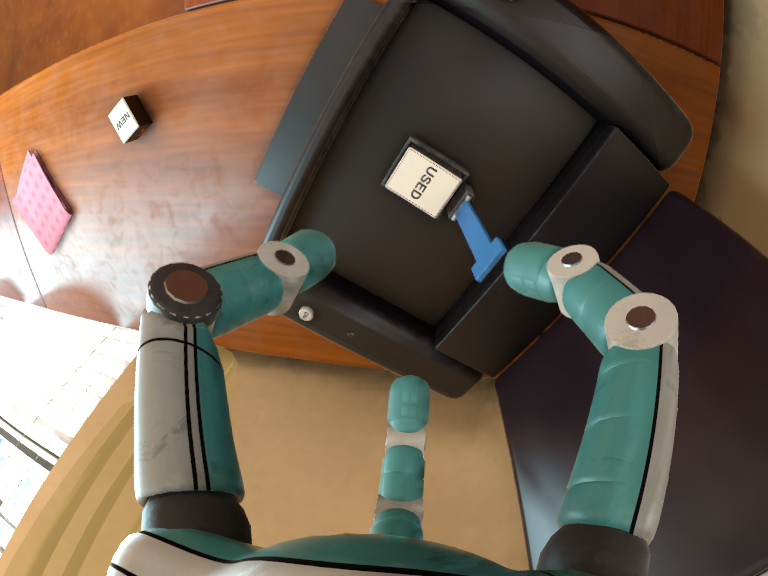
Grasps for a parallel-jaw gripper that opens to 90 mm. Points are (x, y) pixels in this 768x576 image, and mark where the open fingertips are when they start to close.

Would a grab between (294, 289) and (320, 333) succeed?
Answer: No

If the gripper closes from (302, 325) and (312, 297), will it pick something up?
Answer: Yes

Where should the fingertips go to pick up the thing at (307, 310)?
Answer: [[288, 308], [326, 316]]

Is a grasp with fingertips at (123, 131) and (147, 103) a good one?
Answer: Yes

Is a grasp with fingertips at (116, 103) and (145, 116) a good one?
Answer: No

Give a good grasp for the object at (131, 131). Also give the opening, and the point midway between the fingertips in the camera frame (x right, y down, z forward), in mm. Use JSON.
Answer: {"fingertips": [[123, 91], [146, 146]], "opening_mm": 89, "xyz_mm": [-327, -222, 361]}

